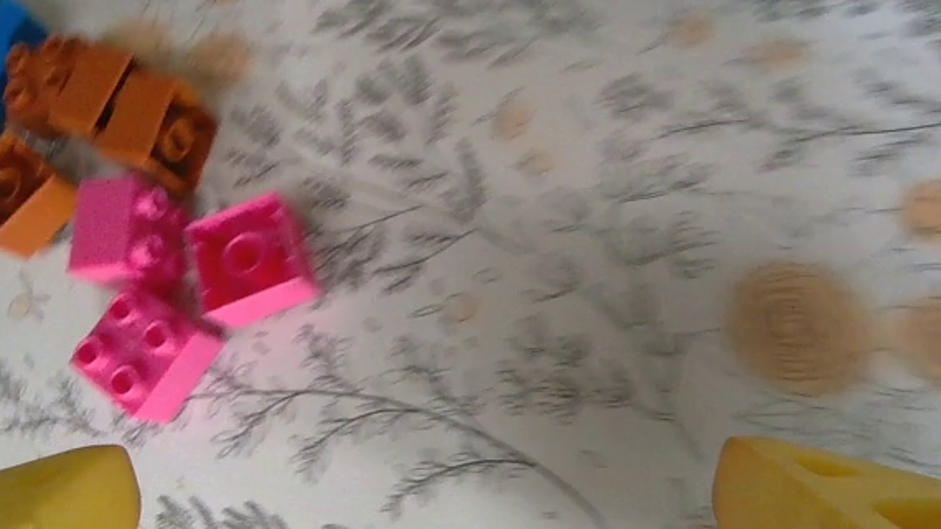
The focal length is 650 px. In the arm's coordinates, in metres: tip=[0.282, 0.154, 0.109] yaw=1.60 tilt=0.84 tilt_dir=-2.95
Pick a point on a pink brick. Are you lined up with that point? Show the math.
Pink brick: at (129, 226)
Spot straight below the gripper: (488, 481)
Offset right in the image ≈ -0.103 m
Offset up in the image ≈ 0.076 m
Image right, in the arm's axes = (cos(yaw), sin(yaw)) = (cos(1.60), sin(1.60)) = (-0.029, 1.000)
Image up, in the arm's axes = (-sin(yaw), cos(yaw)) = (-1.000, -0.029)
Move = offset right * image right + offset up * image up = -0.103 * (-0.029, 1.000) + 0.076 * (-1.000, -0.029) = (-0.073, -0.105) m
Target = tip + move = (0.282, 0.154) + (-0.073, -0.105) = (0.209, 0.049) m
Length of the move = sqrt((-0.073)^2 + (-0.105)^2) = 0.128 m
Lined up (within 0.02 m)? 0.128 >= 0.02, so no
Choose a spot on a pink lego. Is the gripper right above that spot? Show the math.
Pink lego: at (254, 271)
Spot straight below the gripper: (488, 481)
Offset right in the image ≈ -0.065 m
Offset up in the image ≈ 0.061 m
Image right, in the arm's axes = (cos(yaw), sin(yaw)) = (cos(1.60), sin(1.60)) = (-0.029, 1.000)
Image up, in the arm's axes = (-sin(yaw), cos(yaw)) = (-1.000, -0.029)
Move = offset right * image right + offset up * image up = -0.065 * (-0.029, 1.000) + 0.061 * (-1.000, -0.029) = (-0.059, -0.067) m
Target = tip + move = (0.282, 0.154) + (-0.059, -0.067) = (0.223, 0.087) m
Length of the move = sqrt((-0.059)^2 + (-0.067)^2) = 0.089 m
Lined up (within 0.02 m)? 0.089 >= 0.02, so no
